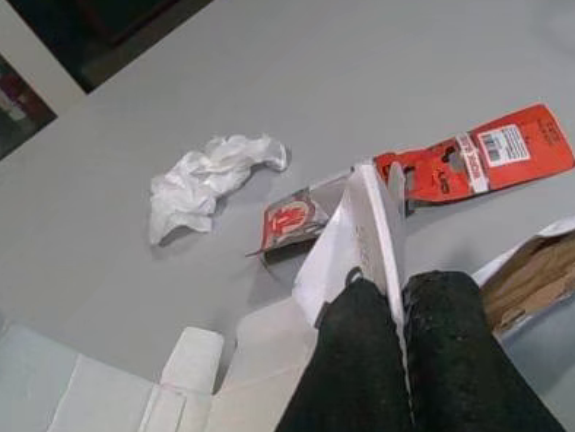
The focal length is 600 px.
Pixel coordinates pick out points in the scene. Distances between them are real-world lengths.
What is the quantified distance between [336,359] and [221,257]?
26.1cm

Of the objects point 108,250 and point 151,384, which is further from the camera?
point 108,250

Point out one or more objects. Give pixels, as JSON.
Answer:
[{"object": "white paper strip", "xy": [368, 224]}]

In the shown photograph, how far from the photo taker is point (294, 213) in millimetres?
321

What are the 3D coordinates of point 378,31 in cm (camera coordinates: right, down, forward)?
(6.6, -13.1, 43.1)

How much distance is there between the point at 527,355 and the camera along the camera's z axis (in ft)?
0.637

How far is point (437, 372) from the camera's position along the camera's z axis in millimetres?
68

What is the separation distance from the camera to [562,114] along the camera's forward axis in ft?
0.899

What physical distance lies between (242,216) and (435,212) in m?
0.122

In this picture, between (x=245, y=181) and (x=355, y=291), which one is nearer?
(x=355, y=291)

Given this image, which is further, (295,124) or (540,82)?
(295,124)

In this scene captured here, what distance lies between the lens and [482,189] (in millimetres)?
260

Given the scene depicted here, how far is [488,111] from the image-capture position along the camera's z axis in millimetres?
303

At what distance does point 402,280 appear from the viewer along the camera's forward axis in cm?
9.5

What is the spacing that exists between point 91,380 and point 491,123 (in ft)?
0.714

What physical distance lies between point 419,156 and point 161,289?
15.7cm

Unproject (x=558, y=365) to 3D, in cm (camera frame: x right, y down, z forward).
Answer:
(9.0, 4.9, 18.6)

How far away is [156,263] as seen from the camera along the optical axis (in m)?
0.357
